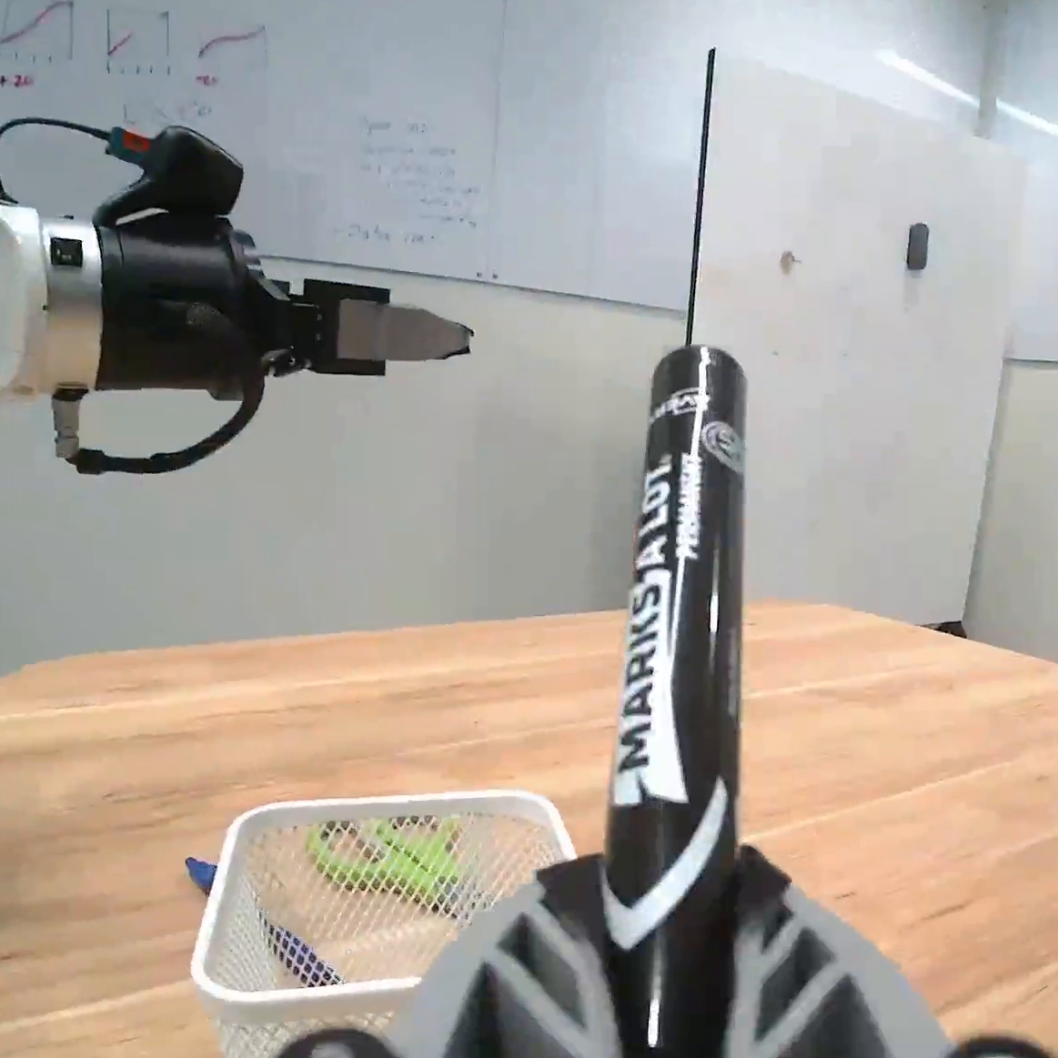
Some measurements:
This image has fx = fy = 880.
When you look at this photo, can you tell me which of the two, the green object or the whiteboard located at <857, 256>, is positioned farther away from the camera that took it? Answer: whiteboard
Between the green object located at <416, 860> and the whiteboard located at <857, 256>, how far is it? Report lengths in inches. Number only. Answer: 94.6
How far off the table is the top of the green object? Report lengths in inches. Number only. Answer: 4.0
